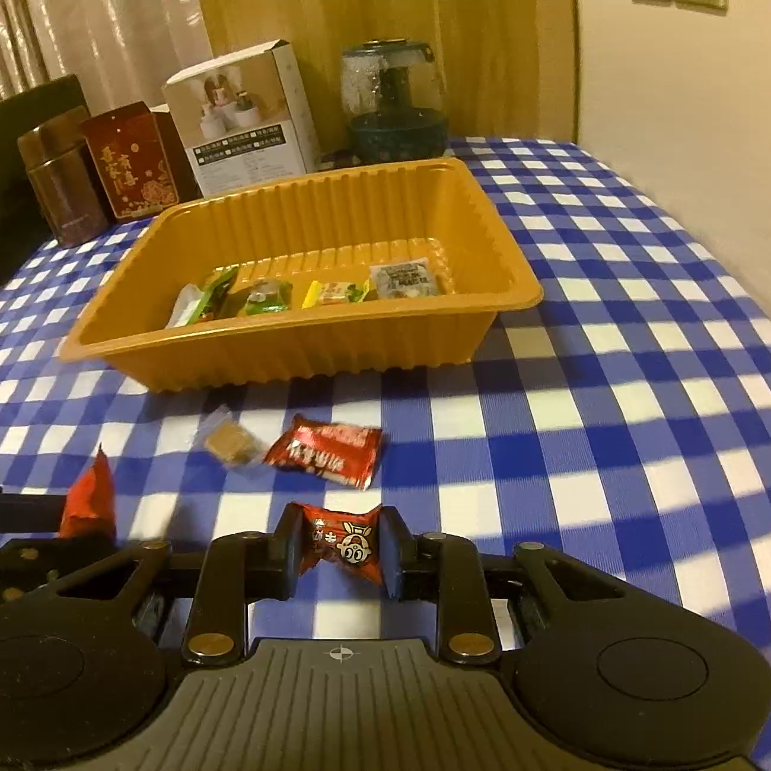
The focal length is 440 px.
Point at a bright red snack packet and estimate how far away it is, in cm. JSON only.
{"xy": [333, 451], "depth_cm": 21.8}
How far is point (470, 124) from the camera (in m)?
0.52
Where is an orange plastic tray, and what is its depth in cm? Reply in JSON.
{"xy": [327, 226], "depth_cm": 35.7}
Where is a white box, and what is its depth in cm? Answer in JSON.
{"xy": [241, 113], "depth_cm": 39.8}
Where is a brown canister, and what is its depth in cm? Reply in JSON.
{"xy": [56, 156], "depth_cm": 43.0}
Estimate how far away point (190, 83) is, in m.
0.37
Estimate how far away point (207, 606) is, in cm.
6.6
